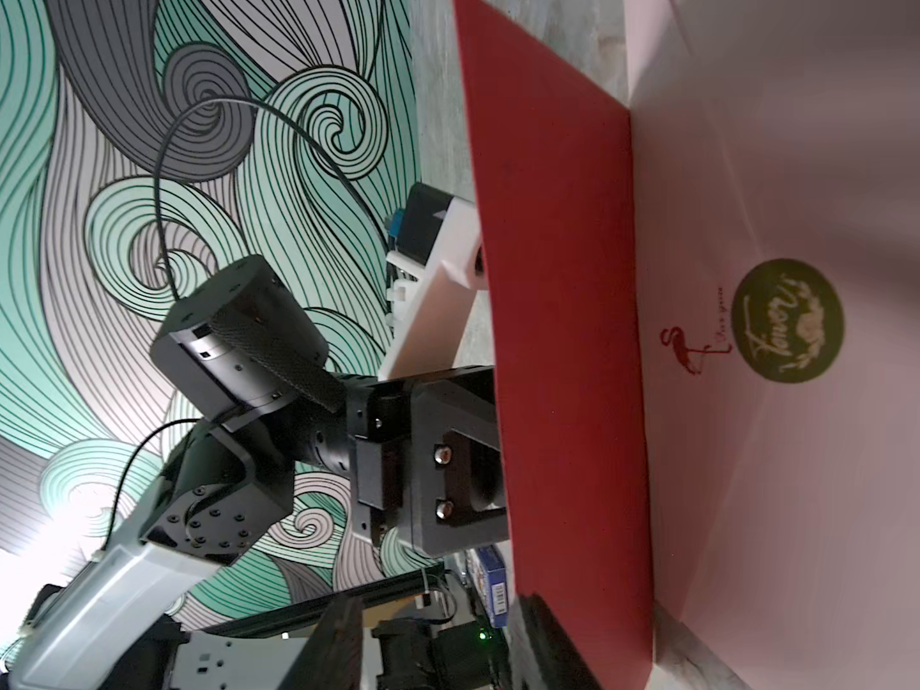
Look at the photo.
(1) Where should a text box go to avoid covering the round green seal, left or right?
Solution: left
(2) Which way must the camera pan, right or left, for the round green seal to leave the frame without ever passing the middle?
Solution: left
